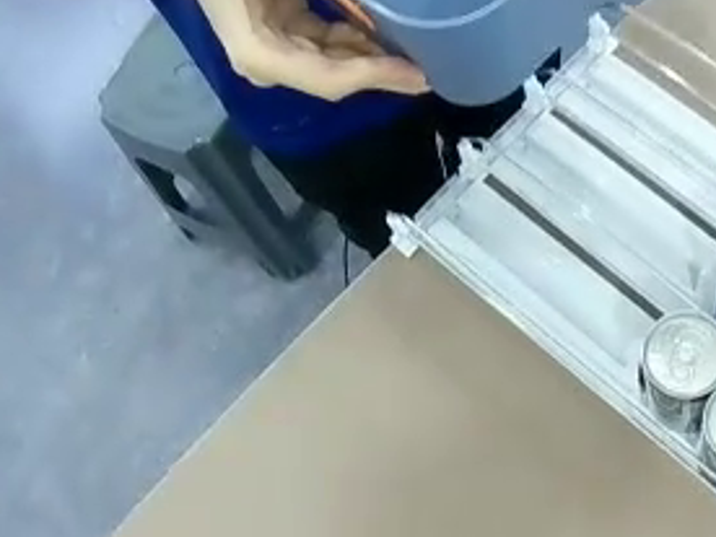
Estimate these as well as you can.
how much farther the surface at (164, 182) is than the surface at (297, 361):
98 cm
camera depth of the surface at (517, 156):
71 cm
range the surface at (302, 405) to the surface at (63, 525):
120 cm
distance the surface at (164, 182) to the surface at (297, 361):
105 cm
